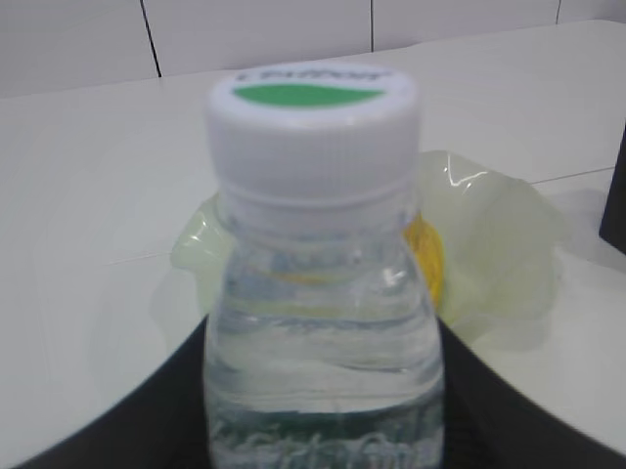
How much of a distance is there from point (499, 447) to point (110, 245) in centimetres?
36.4

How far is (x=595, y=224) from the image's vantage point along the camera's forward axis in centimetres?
35.1

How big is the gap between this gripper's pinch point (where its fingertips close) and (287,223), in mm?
215

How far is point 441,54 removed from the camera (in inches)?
31.54

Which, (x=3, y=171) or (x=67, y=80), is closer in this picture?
(x=3, y=171)

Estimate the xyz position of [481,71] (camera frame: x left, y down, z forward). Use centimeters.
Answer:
(-24.2, -21.2, 69.6)

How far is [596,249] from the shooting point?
32.5 centimetres

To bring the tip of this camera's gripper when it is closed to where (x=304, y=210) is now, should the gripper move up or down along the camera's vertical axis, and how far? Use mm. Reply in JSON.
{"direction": "up", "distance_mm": 38}

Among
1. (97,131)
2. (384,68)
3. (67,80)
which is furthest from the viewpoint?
(67,80)

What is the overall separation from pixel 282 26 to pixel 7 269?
2.066 feet

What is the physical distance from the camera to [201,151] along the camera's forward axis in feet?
1.736

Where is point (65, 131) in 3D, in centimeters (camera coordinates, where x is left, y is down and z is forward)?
(31.8, -11.2, 62.1)

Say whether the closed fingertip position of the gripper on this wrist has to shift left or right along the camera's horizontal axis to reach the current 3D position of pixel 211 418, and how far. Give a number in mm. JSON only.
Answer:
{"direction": "left", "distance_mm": 22}

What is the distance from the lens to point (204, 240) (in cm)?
29.1

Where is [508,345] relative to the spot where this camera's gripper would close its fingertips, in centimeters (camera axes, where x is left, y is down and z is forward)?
(-10.3, 3.7, 14.1)

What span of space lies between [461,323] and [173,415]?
0.700ft

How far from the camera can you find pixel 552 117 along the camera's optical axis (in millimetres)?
527

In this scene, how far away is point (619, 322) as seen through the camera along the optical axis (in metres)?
0.268

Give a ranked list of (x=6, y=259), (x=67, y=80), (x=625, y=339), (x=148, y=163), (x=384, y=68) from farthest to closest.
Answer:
(x=67, y=80), (x=384, y=68), (x=148, y=163), (x=6, y=259), (x=625, y=339)

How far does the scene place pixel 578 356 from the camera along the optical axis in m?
0.251

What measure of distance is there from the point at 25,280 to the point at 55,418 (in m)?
0.142

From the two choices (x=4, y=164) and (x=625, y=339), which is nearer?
(x=625, y=339)

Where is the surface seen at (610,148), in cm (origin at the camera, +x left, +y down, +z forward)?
(-27.8, -6.6, 45.4)

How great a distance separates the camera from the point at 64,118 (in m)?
0.666

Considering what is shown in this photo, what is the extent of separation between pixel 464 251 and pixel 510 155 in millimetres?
185

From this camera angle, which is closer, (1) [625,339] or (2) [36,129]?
(1) [625,339]

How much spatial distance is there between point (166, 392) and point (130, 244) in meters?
0.320
